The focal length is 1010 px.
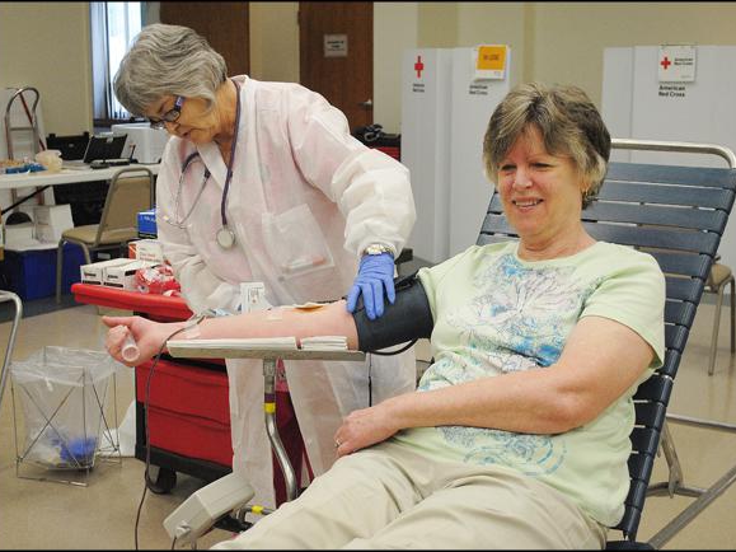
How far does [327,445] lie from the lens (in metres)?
2.28

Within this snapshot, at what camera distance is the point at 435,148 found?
18.7ft

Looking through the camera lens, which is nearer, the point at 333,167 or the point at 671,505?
the point at 333,167

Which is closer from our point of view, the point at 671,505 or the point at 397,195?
the point at 397,195

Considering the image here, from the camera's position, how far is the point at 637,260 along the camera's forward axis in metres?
1.62

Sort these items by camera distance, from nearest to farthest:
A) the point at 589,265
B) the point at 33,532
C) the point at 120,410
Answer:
the point at 33,532, the point at 589,265, the point at 120,410

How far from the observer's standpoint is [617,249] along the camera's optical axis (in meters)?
1.66

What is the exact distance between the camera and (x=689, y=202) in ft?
6.78

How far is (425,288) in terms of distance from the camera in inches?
70.4

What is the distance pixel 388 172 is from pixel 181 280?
59 cm

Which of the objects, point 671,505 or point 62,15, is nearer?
point 62,15

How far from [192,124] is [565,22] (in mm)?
1127

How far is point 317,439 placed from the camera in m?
2.26

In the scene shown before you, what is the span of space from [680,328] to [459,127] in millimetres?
3822

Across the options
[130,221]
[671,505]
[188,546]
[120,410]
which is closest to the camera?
[188,546]

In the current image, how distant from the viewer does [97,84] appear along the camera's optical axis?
2594 millimetres

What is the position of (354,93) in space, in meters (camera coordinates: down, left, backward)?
(-1.03, 0.08, -5.71)

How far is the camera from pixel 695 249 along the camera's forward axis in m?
1.99

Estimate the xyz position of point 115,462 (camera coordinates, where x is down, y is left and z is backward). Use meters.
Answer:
(0.56, 0.77, -3.06)

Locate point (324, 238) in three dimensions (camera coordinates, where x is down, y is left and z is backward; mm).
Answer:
(-80, 92, -2156)

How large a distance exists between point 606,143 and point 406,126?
168 inches

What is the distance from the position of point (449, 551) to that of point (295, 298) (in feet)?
3.45

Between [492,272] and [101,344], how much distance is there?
2.88 meters
